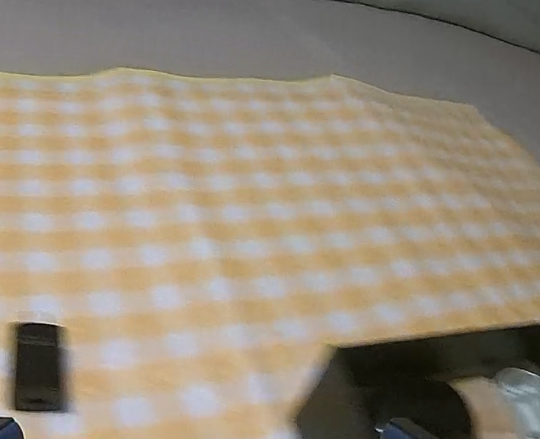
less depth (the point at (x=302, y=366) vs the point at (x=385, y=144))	point at (x=302, y=366)
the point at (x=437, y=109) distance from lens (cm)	71
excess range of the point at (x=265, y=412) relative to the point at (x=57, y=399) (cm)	4
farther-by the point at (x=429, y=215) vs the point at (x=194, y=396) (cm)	21
